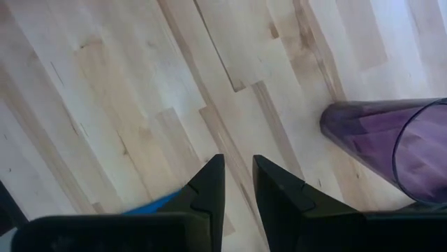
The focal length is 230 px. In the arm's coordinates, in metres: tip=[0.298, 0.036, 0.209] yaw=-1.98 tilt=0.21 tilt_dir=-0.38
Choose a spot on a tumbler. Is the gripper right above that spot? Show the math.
Tumbler: pixel (391, 140)
Going straight down, the gripper lands at: (230, 115)
Offset right in the picture: about 0.140 m
Offset up in the picture: about -0.008 m
Picture right, in the arm's axes = (cos(yaw), sin(yaw)) = (cos(-1.98), sin(-1.98)) = (-0.398, -0.917)
Picture up, in the arm's axes = (-sin(yaw), cos(yaw)) = (0.917, -0.398)
Move = offset right * picture right + offset up * picture up = 0.140 * (-0.398, -0.917) + (-0.008) * (0.917, -0.398) = (-0.063, -0.125) m
Target = tip + move = (0.298, 0.036) + (-0.063, -0.125) = (0.235, -0.089) m
Distance to move = sqrt((-0.063)^2 + (-0.125)^2) = 0.140 m
Lined up (within 0.02 m)? 0.140 >= 0.02, so no
